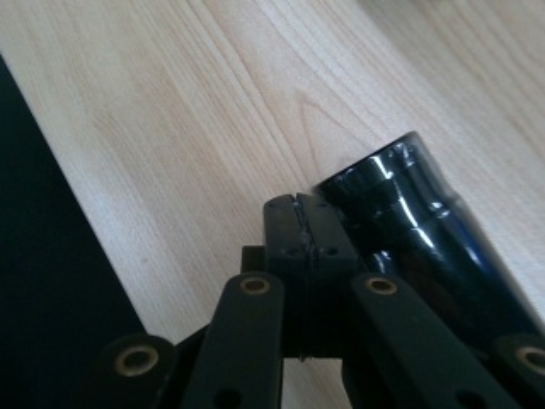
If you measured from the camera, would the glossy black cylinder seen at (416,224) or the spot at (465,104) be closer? The glossy black cylinder seen at (416,224)
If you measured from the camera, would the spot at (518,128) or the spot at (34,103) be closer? The spot at (518,128)
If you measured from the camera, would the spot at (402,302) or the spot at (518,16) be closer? The spot at (402,302)
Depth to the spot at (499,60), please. About 13.7cm
